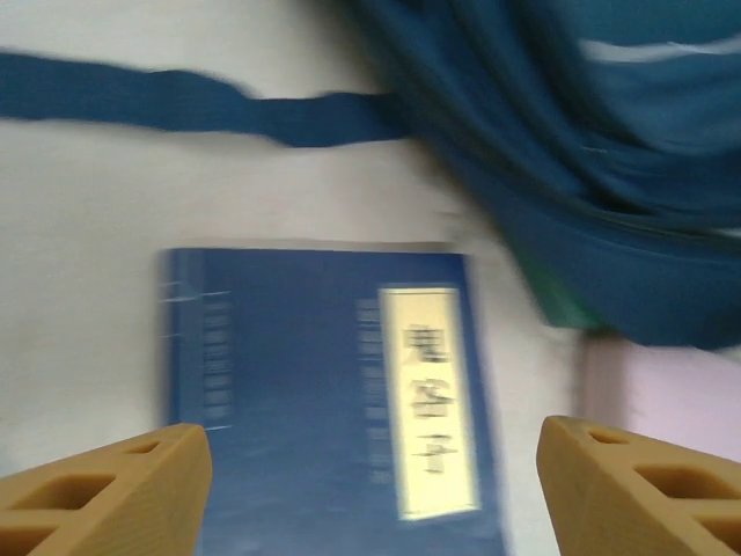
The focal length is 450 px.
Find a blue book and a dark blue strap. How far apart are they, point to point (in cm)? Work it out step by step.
Blue book: pixel (325, 367), depth ≈ 17.5 cm
Dark blue strap: pixel (39, 87), depth ≈ 15.9 cm
Difference in the image plane ≈ 14.4 cm
Depth difference = 17.5 − 15.9 = 1.6 cm
Total distance = √(difference in the image plane² + depth difference²) = √(14.4² + 1.6²) = 14.5 cm
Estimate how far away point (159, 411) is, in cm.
15.4
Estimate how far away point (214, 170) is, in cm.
18.0
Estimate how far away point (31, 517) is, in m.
0.060
